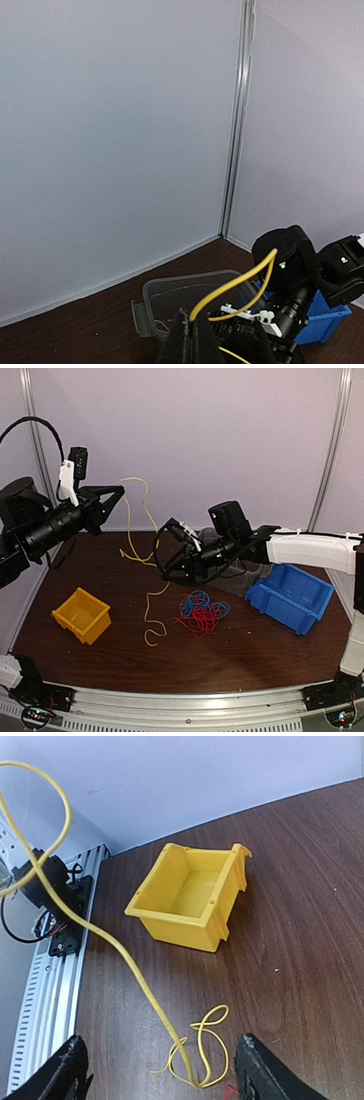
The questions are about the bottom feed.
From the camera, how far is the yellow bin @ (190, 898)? 43.2 cm
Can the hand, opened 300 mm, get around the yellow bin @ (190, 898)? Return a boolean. true
